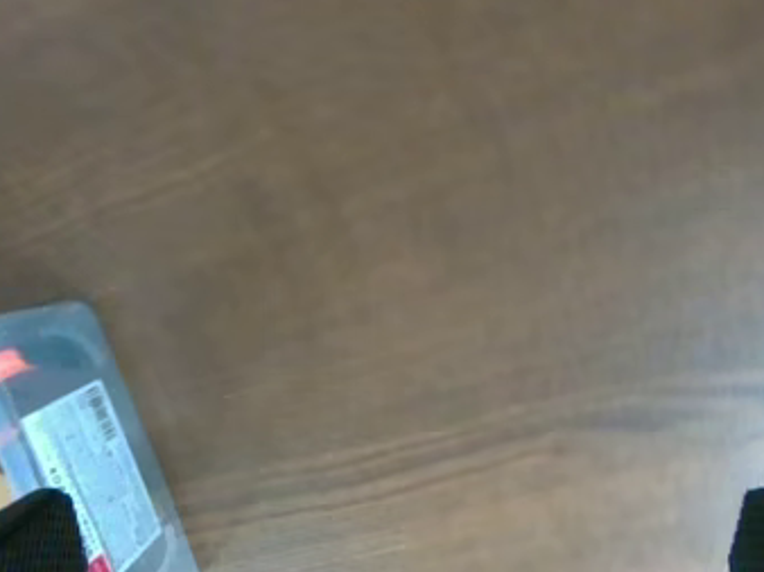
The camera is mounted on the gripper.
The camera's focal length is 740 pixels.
hand lateral shift for the container at (30, 365) = Left 155 mm
distance from camera to the container at (30, 365) = 305 mm
